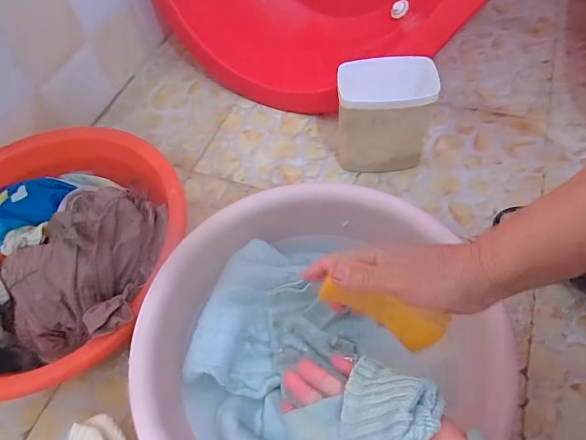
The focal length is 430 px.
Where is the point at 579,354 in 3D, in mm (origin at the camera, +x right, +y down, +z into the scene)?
(380, 179, 569)

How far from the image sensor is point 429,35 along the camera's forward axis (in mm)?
670

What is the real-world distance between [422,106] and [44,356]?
0.61 meters

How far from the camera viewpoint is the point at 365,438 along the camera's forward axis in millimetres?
311

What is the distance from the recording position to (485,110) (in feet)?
2.66

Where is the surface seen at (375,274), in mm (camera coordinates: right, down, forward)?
(65, 43, 339)

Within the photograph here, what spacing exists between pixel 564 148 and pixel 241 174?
1.862 feet

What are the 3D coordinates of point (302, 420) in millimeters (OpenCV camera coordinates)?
(8, 169, 359)

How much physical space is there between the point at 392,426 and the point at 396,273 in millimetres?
110

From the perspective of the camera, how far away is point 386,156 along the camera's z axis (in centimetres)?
70.9

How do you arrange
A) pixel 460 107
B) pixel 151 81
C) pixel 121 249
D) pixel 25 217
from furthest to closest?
1. pixel 151 81
2. pixel 460 107
3. pixel 25 217
4. pixel 121 249

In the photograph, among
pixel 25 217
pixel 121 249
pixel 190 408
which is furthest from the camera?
pixel 25 217

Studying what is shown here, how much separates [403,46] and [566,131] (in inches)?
13.34

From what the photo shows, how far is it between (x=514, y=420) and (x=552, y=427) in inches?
1.69

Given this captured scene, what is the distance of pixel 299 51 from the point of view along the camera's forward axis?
0.88 meters

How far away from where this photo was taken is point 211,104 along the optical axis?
86.0 centimetres

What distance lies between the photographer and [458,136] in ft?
2.57

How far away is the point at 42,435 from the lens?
560mm

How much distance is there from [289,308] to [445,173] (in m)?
0.38

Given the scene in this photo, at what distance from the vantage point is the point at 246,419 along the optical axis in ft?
1.59

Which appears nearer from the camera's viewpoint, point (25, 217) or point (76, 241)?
point (76, 241)

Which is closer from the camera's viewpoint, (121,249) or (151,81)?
(121,249)

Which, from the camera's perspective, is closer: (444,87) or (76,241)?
(76,241)
